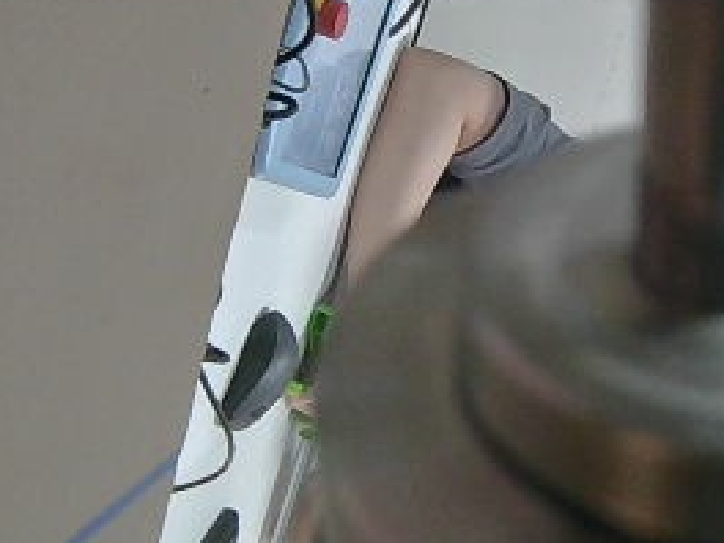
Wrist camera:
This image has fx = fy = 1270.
Camera-to-point at (478, 292) range, in mm? Reply in plain English. -> Around 121 millimeters.
Of the point at (610, 495) and the point at (165, 220), which is a longer way from the camera? Reply in plain English. -> Looks like the point at (165, 220).
Estimate depth: the point at (599, 530). I need it in mm. Reply in plain English. -> 107 millimeters.
Which sits further from the lens, the point at (215, 256) or the point at (201, 64)? Reply in plain English. -> Looks like the point at (215, 256).
Depth estimate for the point at (152, 448), please. I need it in mm. Reply in plain English. -> The camera is 671 millimeters from the point at (152, 448).
Could you work out the distance between the point at (165, 220) and the point at (201, 64), in mm? Reply in plain English. -> Somewhere around 73 millimeters.
Estimate the distance that separates the point at (152, 448) and the point at (599, 530). I need it in mm. Reply in plain English. -> Best guess: 581 millimeters.
